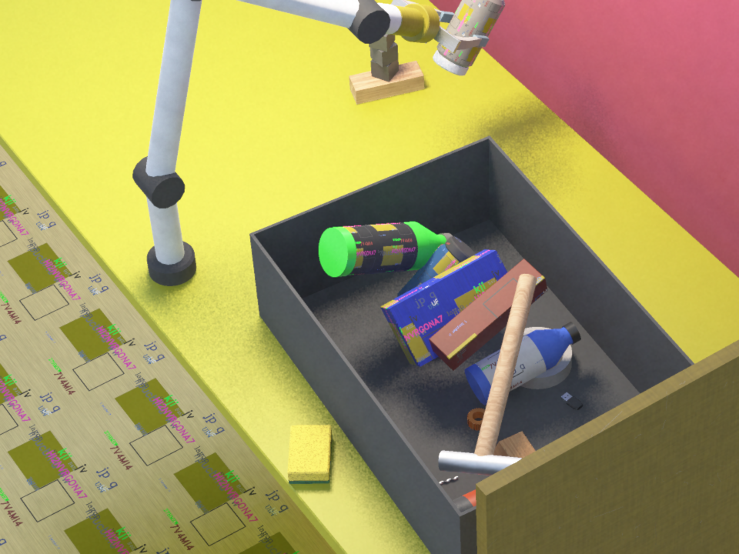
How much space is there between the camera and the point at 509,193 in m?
3.35

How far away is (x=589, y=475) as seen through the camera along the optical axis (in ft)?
8.39

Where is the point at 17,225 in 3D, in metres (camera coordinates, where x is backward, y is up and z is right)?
(-4.746, 0.108, -0.744)

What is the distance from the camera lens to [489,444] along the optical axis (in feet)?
9.68

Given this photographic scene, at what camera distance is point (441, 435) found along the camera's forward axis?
10.353 ft

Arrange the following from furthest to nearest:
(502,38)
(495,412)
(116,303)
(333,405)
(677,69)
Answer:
1. (116,303)
2. (502,38)
3. (677,69)
4. (333,405)
5. (495,412)

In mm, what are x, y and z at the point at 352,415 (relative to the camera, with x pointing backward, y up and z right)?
(-3100, -192, -23)

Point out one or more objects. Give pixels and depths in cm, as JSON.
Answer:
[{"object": "gear", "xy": [474, 415], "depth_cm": 317.0}, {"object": "hammer", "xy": [496, 393], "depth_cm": 298.8}]

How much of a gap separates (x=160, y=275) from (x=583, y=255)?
64.6 cm

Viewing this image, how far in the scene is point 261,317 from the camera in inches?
131.35

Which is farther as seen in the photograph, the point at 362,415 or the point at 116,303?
the point at 116,303

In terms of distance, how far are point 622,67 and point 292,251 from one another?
633 mm

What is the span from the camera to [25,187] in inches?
190.11

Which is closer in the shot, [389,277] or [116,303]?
[389,277]

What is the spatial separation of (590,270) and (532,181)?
14.35 inches

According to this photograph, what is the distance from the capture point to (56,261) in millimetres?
4663

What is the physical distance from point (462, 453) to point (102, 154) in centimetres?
96.1

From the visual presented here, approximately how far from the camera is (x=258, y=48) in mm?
3780
